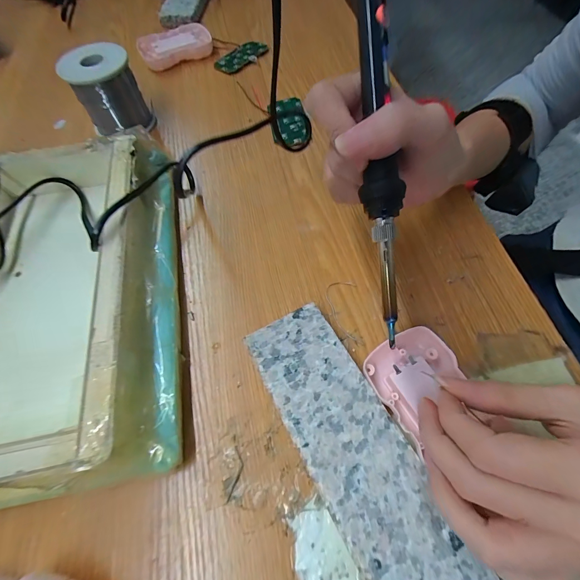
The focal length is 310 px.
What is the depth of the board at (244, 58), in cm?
39.4
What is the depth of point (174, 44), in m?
0.387
